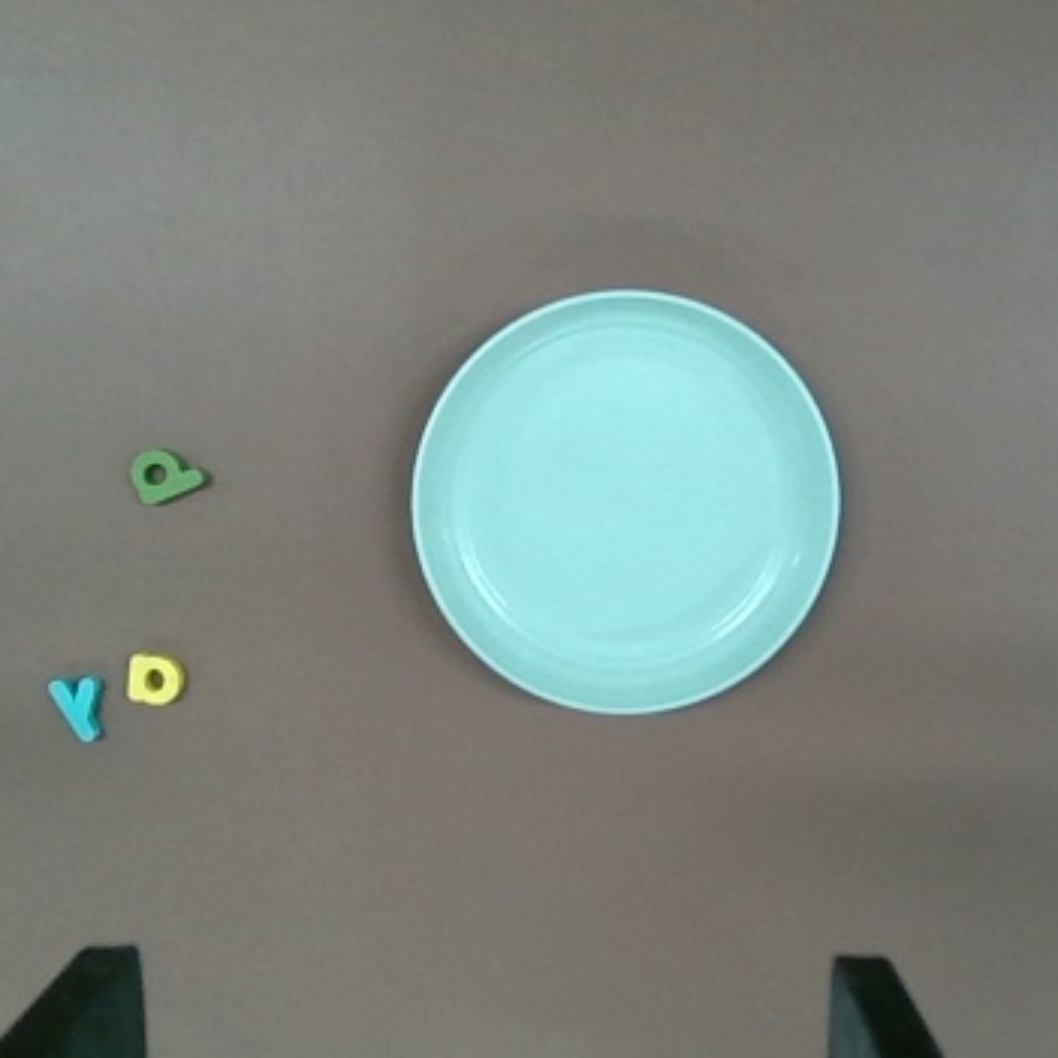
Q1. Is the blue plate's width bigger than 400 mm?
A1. no

